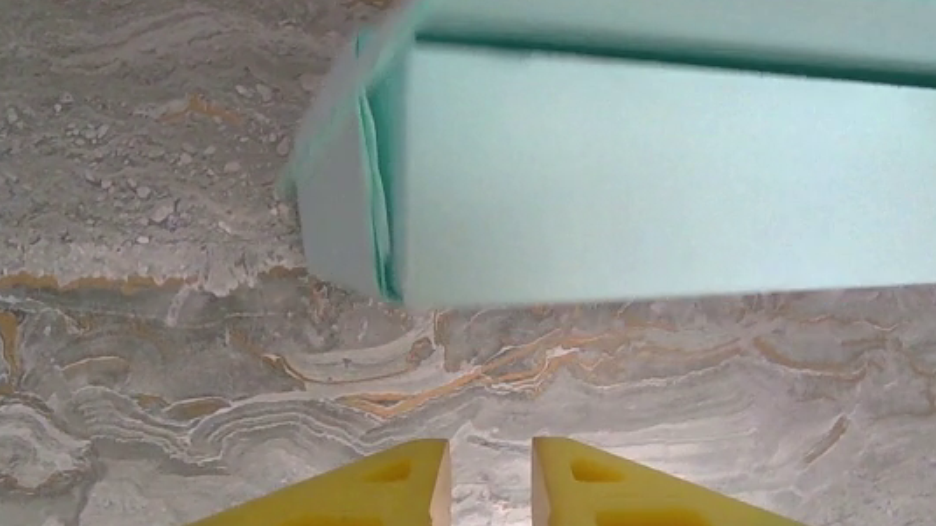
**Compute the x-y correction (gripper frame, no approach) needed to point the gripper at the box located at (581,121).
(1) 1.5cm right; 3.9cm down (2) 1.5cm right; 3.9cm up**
(2)

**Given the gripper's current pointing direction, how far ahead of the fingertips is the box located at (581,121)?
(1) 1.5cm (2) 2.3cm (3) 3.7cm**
(3)

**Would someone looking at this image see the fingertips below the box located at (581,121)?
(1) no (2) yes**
(2)

